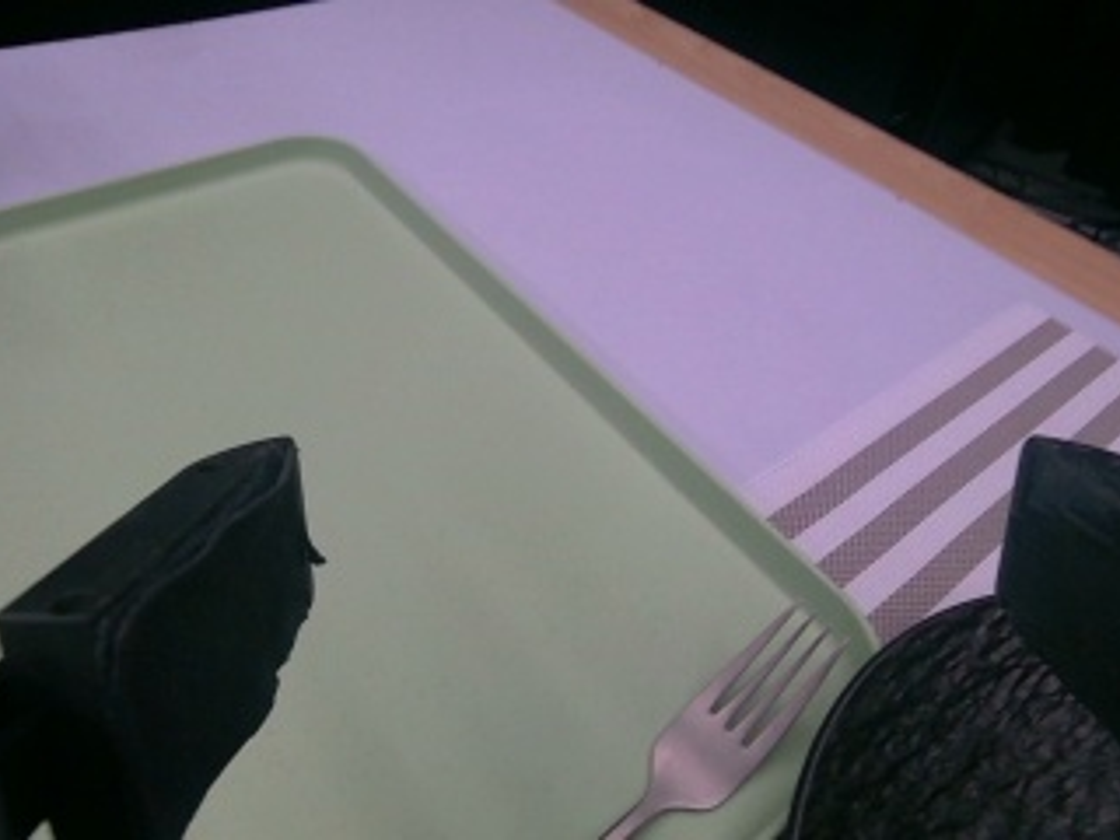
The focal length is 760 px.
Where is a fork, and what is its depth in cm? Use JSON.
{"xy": [715, 743], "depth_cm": 20.8}
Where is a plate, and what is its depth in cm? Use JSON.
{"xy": [978, 750], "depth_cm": 20.1}
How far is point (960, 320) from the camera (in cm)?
34.8
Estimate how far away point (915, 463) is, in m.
0.286
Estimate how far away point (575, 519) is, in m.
0.256
